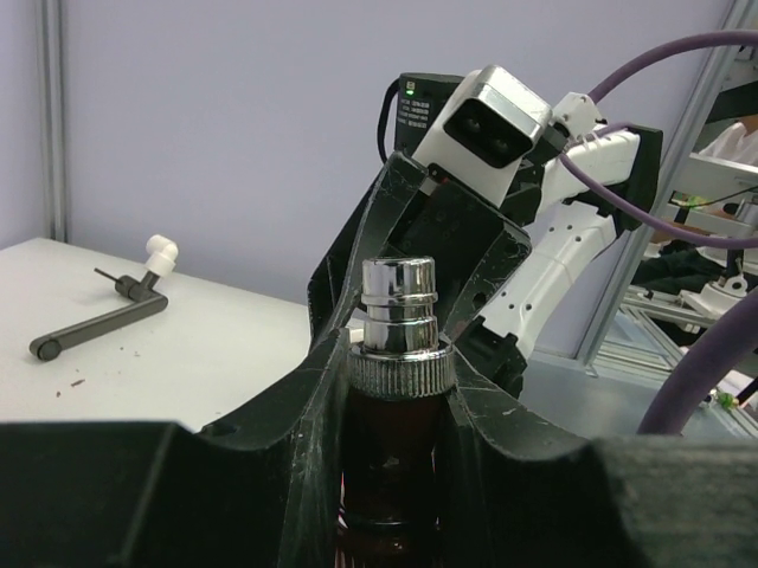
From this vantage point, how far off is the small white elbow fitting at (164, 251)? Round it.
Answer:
From the lens, the small white elbow fitting at (164, 251) is about 0.71 meters away.
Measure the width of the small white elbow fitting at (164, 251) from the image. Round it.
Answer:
The small white elbow fitting at (164, 251) has a width of 0.05 meters.
